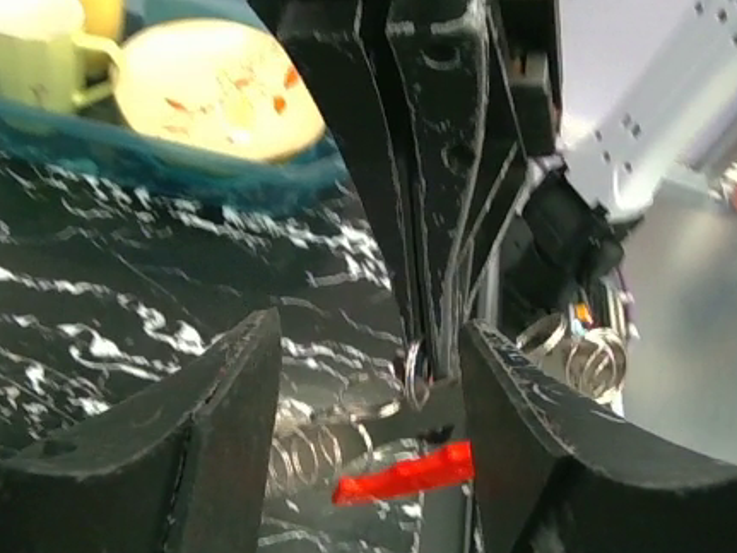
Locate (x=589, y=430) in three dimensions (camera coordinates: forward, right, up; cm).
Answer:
(8.4, 2.8, -1.9)

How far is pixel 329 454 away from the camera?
0.733 feet

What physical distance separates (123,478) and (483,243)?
0.552 feet

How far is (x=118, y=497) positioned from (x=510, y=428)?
0.05m

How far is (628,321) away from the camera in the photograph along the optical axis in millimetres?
652

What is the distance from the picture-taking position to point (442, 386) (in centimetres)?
21.7

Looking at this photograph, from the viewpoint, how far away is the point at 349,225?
2.098 ft

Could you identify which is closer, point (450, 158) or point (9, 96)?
point (450, 158)

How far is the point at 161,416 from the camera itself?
3.45 inches

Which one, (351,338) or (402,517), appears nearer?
(402,517)

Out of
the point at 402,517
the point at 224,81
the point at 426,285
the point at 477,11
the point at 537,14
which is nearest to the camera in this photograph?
the point at 477,11

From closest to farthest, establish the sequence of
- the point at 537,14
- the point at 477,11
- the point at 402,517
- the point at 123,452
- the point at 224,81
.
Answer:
the point at 123,452 → the point at 477,11 → the point at 537,14 → the point at 402,517 → the point at 224,81

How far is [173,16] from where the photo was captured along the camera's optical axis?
2.237 ft

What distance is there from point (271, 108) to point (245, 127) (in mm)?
39

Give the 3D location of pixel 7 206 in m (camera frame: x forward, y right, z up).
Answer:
(0.553, -0.299, 0.058)

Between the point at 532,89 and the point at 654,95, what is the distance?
32.2 cm

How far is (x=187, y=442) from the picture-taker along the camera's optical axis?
8.9 cm

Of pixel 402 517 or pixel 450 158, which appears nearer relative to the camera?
pixel 450 158

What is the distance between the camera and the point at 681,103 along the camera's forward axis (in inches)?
17.51

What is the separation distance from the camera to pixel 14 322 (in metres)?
0.49

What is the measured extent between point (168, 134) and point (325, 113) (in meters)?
0.47

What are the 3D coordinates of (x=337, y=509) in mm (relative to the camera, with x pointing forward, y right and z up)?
(470, -21, -161)

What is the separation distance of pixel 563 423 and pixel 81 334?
0.48m
